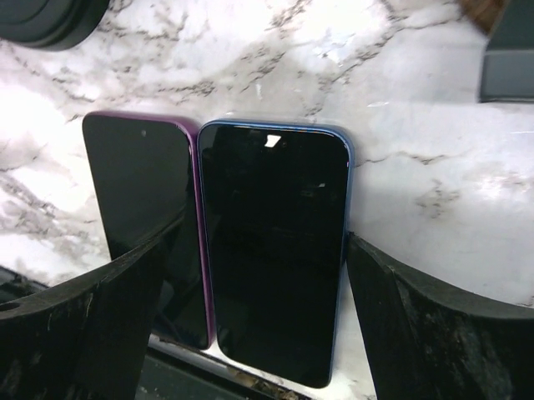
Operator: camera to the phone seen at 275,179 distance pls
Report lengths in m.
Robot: approximately 0.140 m
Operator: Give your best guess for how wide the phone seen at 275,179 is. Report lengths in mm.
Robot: approximately 69 mm
